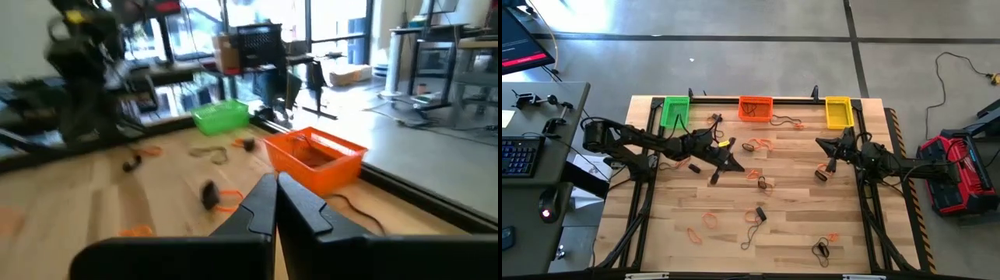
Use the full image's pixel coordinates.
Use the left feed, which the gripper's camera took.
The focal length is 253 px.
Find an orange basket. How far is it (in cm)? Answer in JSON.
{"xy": [316, 158], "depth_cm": 48.7}
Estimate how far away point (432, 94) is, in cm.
319.9
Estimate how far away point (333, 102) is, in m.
3.882
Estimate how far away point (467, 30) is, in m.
2.536
